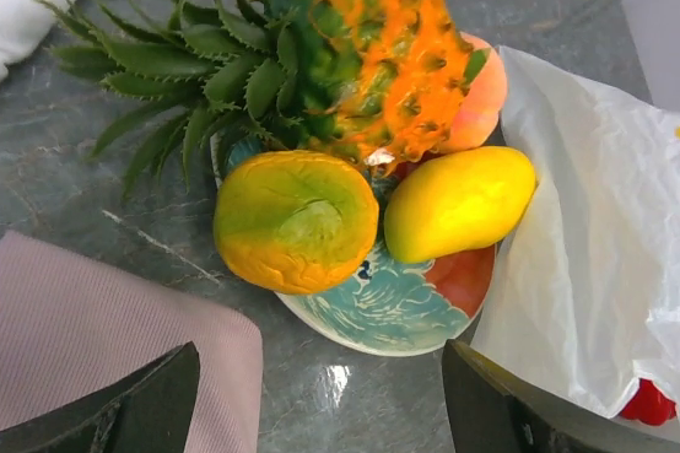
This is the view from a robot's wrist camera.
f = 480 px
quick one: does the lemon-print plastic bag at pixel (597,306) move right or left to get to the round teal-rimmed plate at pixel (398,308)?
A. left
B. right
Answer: A.
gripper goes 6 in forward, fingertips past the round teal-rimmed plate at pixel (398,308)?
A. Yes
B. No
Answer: A.
